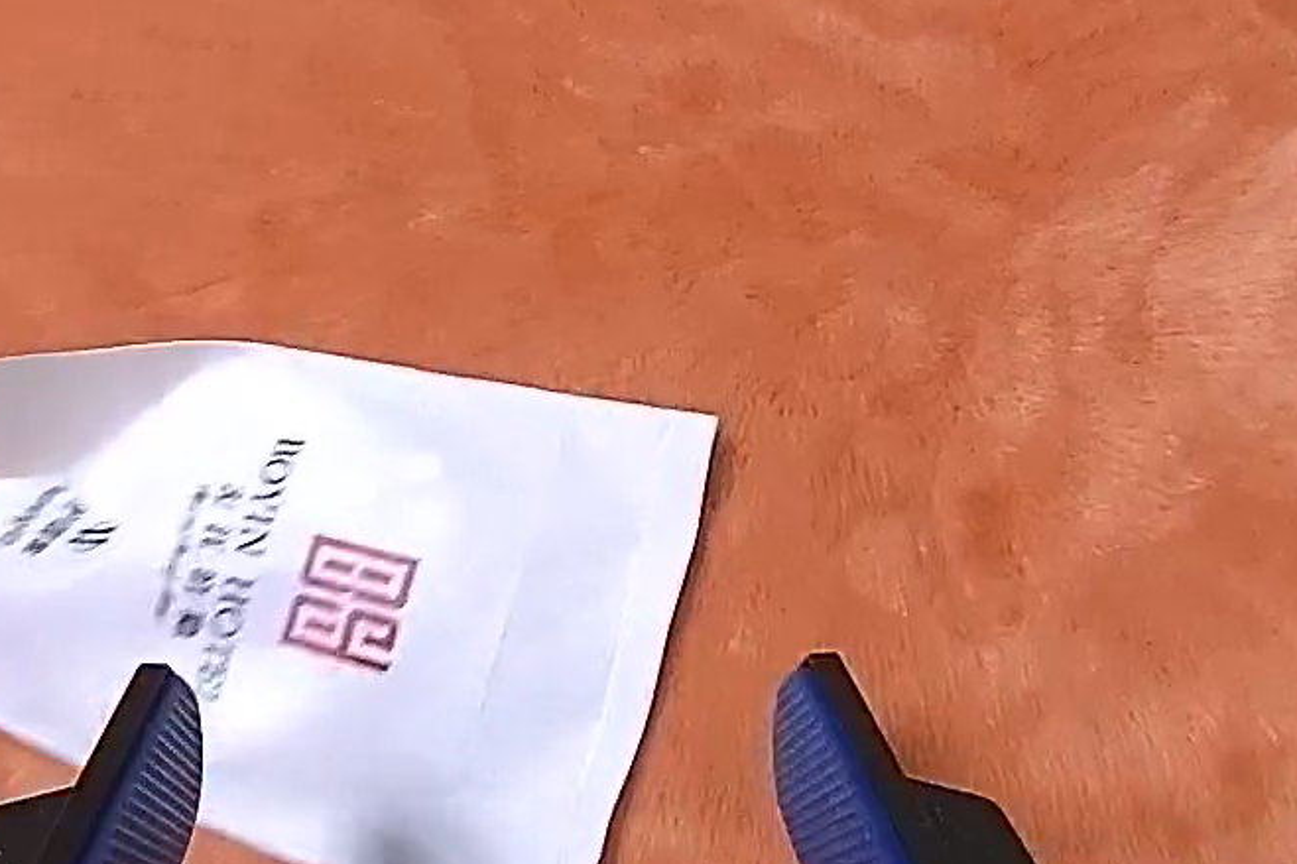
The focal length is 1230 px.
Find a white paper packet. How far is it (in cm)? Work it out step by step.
Pixel: (406, 589)
Edges: (232, 835), (353, 360)
Span in pixels = sqrt((353 - 232)**2 + (835 - 360)**2) = 490 px
Actual span ~ 6.7 cm
Distance from the camera = focal length * actual span / span in pixels = 1230 * 6.7 / 490 = 16.8 cm
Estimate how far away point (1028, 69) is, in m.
0.168
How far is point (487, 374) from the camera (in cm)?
17.2
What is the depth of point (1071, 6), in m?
0.171
